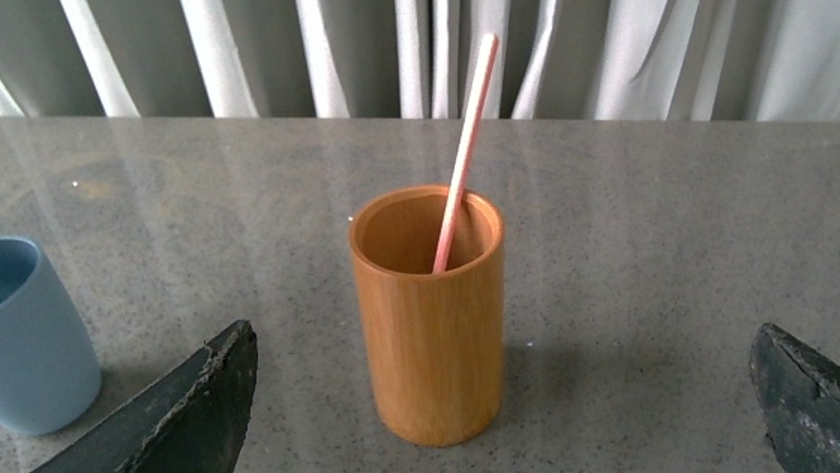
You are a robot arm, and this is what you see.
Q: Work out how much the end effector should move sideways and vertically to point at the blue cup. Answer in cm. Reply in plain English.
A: Go 23.8 cm to the left and 16.9 cm down.
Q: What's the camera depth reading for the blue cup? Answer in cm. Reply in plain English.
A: It's about 32.5 cm away.
